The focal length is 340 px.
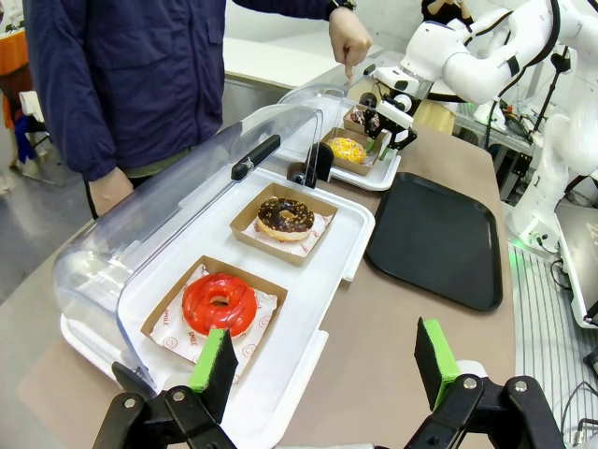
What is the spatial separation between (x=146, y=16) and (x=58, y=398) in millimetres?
568

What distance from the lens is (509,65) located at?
52.1cm

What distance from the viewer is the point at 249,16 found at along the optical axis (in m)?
1.75

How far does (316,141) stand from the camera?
0.58m

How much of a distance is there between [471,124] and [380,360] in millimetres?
1990

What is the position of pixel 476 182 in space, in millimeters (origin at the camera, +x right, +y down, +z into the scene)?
(462, -161, 827)

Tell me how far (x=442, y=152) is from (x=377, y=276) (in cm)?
60.3

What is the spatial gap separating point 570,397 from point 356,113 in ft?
2.98

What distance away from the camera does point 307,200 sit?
0.59 metres

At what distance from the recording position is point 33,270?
4.253 ft

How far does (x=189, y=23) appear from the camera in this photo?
496 mm

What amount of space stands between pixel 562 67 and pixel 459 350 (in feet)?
6.41

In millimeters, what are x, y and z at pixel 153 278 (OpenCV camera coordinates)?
(-216, 51, 444)

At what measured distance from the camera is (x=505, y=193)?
7.063 ft

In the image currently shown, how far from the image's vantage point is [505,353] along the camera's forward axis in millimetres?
446

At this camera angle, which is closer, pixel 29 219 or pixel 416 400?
pixel 416 400

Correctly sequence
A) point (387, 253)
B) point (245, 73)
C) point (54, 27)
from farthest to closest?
point (245, 73) → point (387, 253) → point (54, 27)

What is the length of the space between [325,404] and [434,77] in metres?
0.65

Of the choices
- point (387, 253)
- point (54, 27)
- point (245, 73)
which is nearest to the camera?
point (54, 27)

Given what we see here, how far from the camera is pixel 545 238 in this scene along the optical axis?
89.8 centimetres

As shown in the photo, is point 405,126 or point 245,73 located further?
point 245,73

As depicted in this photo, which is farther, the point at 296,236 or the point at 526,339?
the point at 526,339

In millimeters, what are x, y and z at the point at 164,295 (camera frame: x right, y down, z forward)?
(-191, 72, 427)
